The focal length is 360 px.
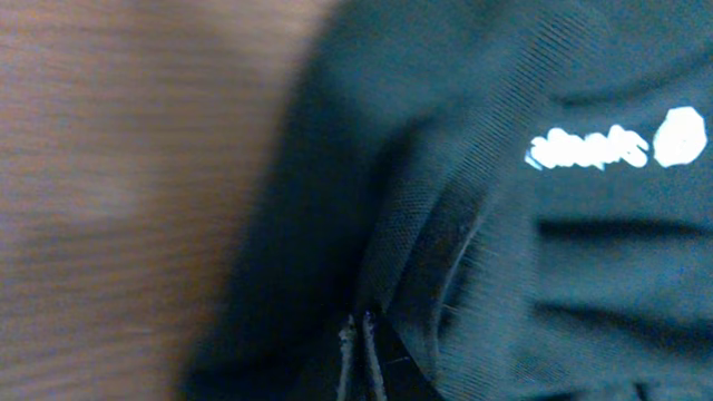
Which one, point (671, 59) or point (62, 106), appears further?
point (671, 59)

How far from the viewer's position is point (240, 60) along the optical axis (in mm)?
97

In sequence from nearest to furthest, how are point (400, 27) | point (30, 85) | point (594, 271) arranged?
1. point (30, 85)
2. point (400, 27)
3. point (594, 271)

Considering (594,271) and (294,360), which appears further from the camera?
(594,271)

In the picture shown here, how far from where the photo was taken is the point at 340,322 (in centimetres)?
8.3

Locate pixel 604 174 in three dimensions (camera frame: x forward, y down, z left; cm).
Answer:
(13.6, -1.0, -9.3)

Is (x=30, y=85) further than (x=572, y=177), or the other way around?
(x=572, y=177)

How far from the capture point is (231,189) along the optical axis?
0.308ft

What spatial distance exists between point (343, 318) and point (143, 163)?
63 millimetres

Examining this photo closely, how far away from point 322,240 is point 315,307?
0.019m

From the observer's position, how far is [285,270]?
98 millimetres

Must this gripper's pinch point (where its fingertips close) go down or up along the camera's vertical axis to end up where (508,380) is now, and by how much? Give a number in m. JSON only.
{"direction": "down", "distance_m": 0.023}

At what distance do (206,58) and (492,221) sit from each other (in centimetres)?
9.6

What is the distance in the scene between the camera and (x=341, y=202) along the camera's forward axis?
10.4cm

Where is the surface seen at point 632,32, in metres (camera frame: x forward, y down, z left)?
(0.130, -0.062, -0.100)

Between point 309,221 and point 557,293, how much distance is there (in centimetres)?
8.8

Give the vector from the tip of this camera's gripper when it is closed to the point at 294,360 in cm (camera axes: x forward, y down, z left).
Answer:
(0.2, 0.9, 1.6)

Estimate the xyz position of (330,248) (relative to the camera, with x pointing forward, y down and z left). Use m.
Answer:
(0.103, 0.013, 0.008)

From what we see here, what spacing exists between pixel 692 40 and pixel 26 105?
219mm

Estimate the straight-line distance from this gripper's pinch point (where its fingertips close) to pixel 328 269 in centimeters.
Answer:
1.8

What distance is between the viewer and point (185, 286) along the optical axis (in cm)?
8.9

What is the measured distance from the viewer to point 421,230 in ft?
0.350

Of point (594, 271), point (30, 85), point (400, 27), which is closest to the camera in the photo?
point (30, 85)

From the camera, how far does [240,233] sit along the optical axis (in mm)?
94

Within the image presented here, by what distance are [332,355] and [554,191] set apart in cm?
10.2

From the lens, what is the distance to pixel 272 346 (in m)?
0.096

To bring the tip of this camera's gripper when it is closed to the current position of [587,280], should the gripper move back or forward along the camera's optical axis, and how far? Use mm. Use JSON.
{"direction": "forward", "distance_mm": 32}
